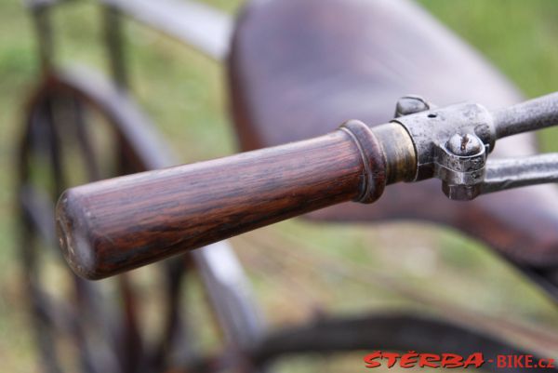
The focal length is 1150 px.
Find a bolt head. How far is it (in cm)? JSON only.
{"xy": [460, 192], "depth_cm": 42.7}
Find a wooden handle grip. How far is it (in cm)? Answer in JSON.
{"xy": [213, 199], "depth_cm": 39.5}
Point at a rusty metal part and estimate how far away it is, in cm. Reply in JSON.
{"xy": [443, 130], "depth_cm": 42.7}
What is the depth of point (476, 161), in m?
0.421
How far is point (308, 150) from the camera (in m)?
0.413
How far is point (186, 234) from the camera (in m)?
0.393
